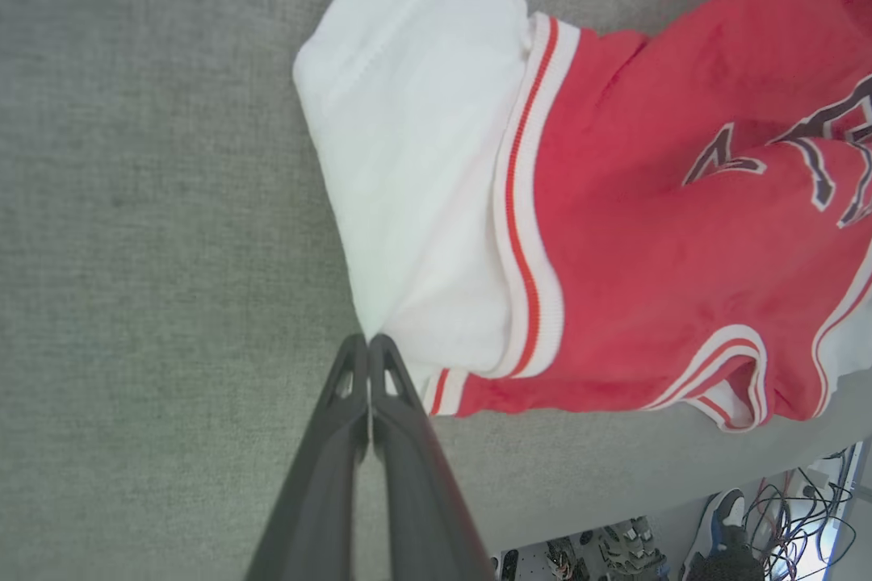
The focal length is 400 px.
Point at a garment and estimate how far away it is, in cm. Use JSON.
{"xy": [626, 266], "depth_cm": 13.3}
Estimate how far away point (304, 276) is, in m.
0.12
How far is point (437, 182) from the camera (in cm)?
11.4
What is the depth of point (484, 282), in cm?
12.5
